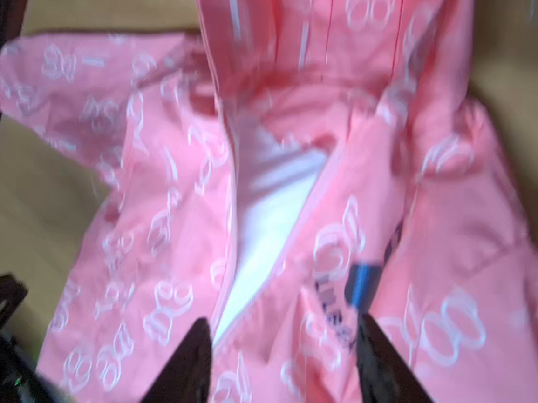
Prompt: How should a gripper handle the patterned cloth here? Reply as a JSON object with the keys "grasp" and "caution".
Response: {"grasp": "pinch a raised fold or a loose edge of the cloth", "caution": "lift slowly so it doesn't snag or bunch up"}

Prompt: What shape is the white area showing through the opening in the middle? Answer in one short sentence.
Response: It is a long, narrow wedge that tapers to a point at the bottom.

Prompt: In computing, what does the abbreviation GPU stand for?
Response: Graphics processing unit

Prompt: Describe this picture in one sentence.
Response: A pink garment or piece of fabric with a white looping pattern lies open on a brownish surface, with the dark tips of a gripper reaching in from the bottom edge.

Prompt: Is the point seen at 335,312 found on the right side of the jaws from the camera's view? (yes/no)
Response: yes

